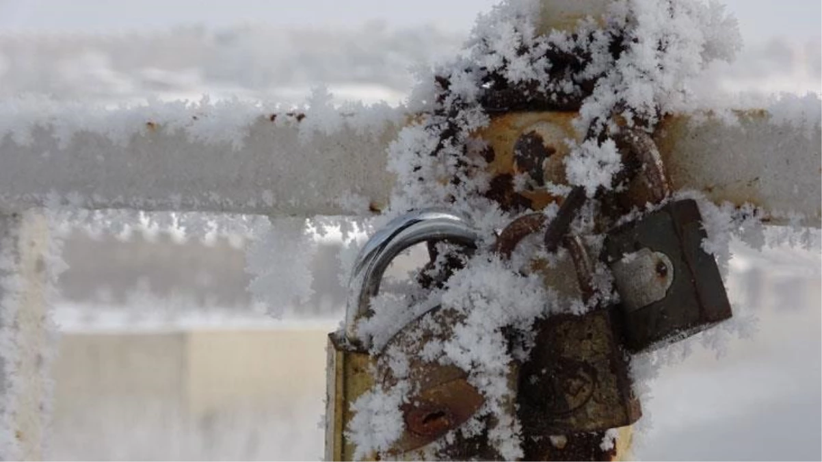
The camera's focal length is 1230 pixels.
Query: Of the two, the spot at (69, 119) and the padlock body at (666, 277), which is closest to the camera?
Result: the padlock body at (666, 277)
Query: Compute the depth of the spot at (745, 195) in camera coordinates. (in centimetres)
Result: 44.1 centimetres
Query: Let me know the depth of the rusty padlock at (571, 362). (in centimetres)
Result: 42.6 centimetres
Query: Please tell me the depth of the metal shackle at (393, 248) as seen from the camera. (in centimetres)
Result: 44.4 centimetres
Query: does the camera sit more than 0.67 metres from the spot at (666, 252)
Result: no
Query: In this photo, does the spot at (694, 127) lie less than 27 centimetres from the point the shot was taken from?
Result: no
